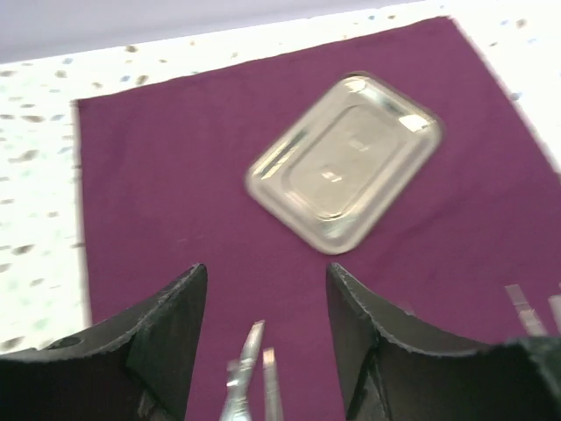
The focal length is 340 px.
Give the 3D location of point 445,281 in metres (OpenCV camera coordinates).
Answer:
(0.185, 0.079, 0.394)

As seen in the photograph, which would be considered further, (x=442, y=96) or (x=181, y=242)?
(x=442, y=96)

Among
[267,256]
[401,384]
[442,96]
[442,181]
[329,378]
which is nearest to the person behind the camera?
[401,384]

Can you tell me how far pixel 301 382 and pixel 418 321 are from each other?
0.31 meters

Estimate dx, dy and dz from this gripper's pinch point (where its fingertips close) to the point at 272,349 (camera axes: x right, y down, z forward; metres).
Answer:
(-0.007, 0.122, 0.219)

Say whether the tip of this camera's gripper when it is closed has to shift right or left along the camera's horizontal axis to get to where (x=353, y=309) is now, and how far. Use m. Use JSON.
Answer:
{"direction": "right", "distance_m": 0.027}

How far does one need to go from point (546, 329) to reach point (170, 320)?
1.431 feet

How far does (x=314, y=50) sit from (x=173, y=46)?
22.0 cm

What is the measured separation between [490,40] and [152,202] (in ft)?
1.86

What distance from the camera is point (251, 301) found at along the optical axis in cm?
38.5

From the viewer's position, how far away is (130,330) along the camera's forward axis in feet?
0.27

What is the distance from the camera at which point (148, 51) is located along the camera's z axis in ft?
1.73

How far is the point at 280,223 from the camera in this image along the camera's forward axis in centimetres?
42.0

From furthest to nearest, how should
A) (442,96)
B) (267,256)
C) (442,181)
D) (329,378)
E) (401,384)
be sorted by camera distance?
1. (442,96)
2. (442,181)
3. (267,256)
4. (329,378)
5. (401,384)

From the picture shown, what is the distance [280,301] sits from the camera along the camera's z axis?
0.39 metres

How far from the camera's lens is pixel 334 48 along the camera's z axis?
526mm

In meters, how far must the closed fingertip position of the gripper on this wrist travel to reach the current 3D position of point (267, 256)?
0.26

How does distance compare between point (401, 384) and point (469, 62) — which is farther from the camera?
point (469, 62)

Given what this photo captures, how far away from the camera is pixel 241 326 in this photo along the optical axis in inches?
14.78

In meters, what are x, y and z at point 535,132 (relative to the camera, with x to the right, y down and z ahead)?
(0.347, -0.112, 0.471)

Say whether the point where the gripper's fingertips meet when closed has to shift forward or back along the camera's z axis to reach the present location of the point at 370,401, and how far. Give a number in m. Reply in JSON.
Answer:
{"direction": "back", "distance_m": 0.066}

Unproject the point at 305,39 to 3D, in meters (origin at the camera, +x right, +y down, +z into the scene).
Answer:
(0.030, -0.273, 0.535)

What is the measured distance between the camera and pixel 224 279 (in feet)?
1.29

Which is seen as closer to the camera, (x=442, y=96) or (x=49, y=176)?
(x=49, y=176)

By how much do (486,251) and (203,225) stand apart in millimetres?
343

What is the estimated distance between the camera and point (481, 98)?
49.2cm

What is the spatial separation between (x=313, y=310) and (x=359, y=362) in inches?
11.76
